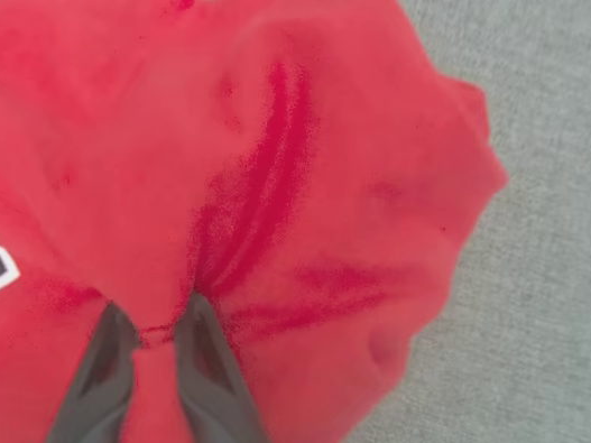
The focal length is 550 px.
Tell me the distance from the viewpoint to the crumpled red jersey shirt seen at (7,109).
12.0 centimeters
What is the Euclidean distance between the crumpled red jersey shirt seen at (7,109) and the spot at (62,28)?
2.6 centimeters
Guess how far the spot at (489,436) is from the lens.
17.2 centimeters
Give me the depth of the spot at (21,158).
11.7 centimeters
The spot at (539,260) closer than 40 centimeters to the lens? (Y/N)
Y
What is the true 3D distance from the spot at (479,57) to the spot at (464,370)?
10.2 centimeters
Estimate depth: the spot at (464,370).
17.5 centimeters
